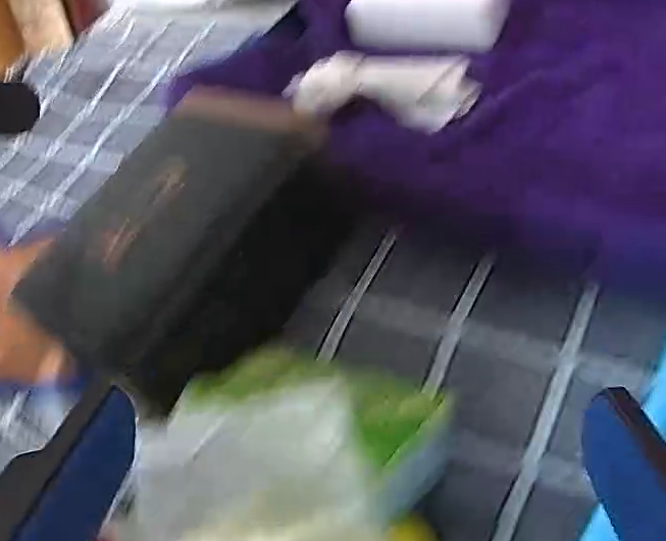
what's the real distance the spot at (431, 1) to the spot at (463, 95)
I'd say 0.064 m.
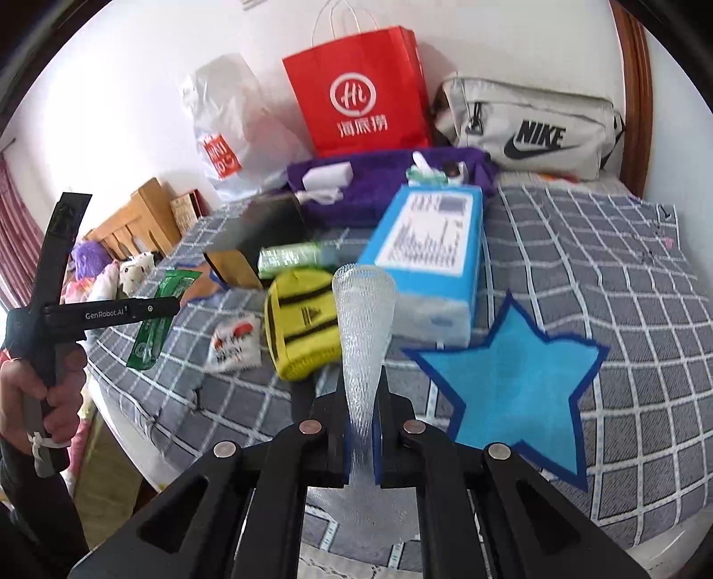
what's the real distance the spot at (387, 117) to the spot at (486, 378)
I'd say 0.449 m.
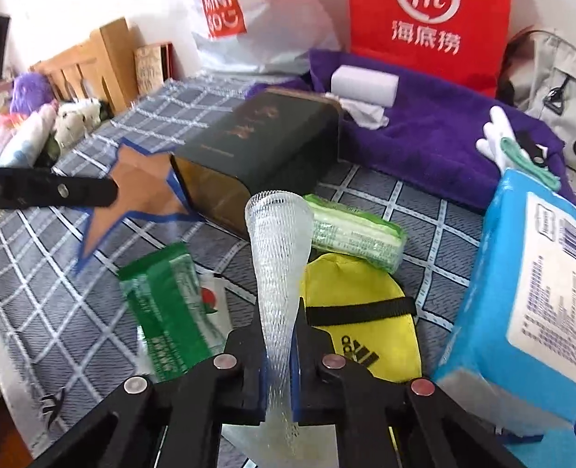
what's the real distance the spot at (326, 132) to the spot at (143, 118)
I'd say 0.292 m.
